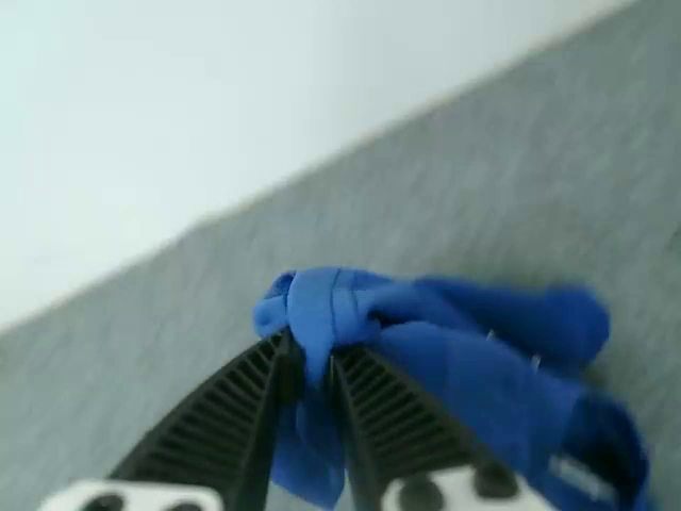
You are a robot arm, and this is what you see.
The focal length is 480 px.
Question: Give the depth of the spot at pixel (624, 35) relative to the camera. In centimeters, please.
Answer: 47.6 centimeters

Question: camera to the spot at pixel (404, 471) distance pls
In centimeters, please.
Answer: 8.1 centimeters

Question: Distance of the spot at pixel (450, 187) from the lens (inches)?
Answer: 17.7 inches

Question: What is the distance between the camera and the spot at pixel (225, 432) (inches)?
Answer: 3.6 inches

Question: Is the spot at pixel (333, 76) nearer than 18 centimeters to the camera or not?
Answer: No

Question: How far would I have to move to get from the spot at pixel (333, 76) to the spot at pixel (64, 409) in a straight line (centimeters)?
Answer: 41.0 centimeters

